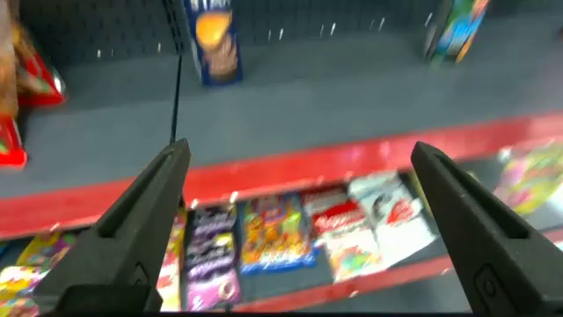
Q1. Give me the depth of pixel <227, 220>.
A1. It's 27.2 inches away.

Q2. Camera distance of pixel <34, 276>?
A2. That's 24.8 inches.

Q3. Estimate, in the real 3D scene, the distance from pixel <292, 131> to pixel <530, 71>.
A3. My estimate is 14.6 inches.

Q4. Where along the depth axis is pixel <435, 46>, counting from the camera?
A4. Roughly 17.3 inches from the viewpoint.

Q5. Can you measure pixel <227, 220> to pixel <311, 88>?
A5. About 16.3 inches.

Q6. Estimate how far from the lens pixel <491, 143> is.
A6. Looks like 13.5 inches.

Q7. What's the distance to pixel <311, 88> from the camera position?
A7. 15.5 inches or so.

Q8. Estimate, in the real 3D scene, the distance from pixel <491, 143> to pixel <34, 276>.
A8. approx 34.8 inches

